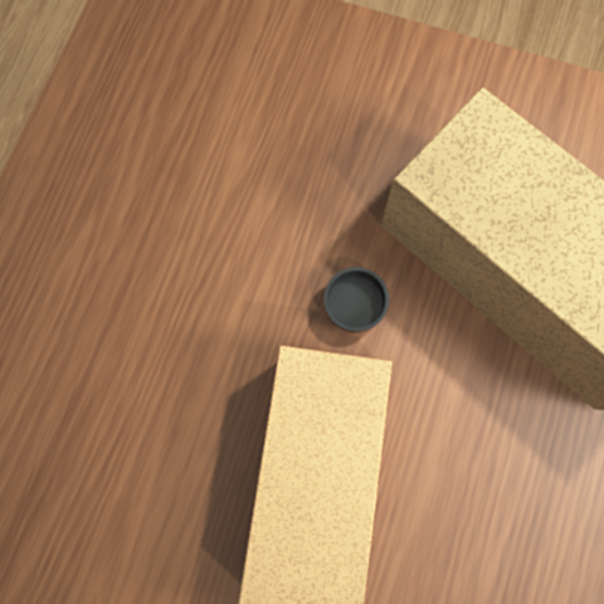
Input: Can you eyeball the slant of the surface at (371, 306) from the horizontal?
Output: 0 deg
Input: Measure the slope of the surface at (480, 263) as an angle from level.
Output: 90 deg
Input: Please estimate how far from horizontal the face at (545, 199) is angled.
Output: 0 deg
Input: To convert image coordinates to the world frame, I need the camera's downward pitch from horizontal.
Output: 79 deg
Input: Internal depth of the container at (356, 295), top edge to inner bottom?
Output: 16 mm
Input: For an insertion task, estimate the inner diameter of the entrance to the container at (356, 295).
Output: 40 mm
